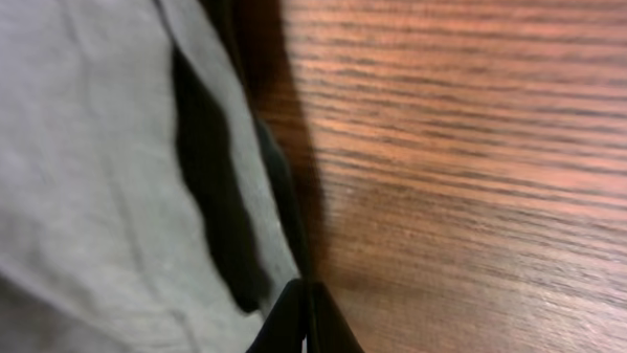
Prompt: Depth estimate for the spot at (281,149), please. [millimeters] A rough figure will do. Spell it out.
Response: Ninety-two millimetres.

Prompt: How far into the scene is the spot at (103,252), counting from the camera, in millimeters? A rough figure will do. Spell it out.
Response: One hundred twenty-nine millimetres.

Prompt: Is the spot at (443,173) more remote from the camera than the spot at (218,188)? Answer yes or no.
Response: No.

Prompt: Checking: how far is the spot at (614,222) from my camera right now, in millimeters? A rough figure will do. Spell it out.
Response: Seventy-seven millimetres.

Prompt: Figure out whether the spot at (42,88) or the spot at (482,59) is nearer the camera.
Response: The spot at (482,59).

